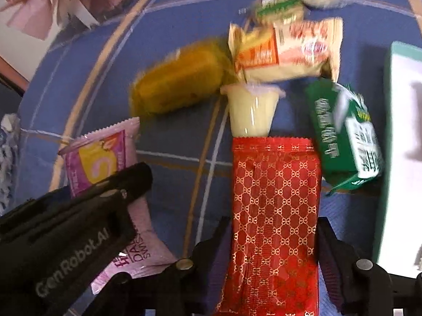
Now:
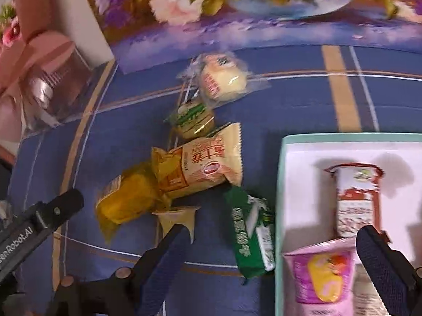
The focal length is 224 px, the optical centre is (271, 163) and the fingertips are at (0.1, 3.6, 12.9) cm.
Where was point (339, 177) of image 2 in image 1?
out of view
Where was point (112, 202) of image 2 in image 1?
[163, 75]
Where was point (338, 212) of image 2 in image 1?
out of view
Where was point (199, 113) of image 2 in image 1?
[289, 6]
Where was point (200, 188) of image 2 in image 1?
[286, 74]
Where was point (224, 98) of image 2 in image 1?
[316, 1]
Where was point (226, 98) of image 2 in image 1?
[318, 2]
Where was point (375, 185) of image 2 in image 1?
out of view
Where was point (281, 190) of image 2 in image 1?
[389, 87]
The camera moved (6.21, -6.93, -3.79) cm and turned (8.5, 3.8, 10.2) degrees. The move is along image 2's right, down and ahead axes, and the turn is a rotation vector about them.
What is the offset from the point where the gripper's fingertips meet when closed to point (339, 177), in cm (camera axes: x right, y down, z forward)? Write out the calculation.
Same point in image 1: out of view, so can't triangulate
Estimated depth ~ 19.1 cm
Right of the camera ~ 6.1 cm
Down from the camera ~ 1.3 cm
Offset = (right, down, depth) - fingertips = (6.1, 1.3, 19.1) - (0.1, 3.6, 12.9) = (6.0, -2.3, 6.2) cm
If I closed now, would that point be between the fingertips? no
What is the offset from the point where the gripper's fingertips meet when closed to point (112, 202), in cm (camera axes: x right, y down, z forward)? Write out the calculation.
Same point in image 1: (163, 75)
Lens distortion: too large to triangulate
Estimated depth ~ 18.8 cm
Right of the camera ~ -16.6 cm
Down from the camera ~ 4.1 cm
Offset = (right, down, depth) - fingertips = (-16.6, 4.1, 18.8) - (0.1, 3.6, 12.9) = (-16.7, 0.5, 5.9) cm
If I closed now, would that point be between the fingertips? no
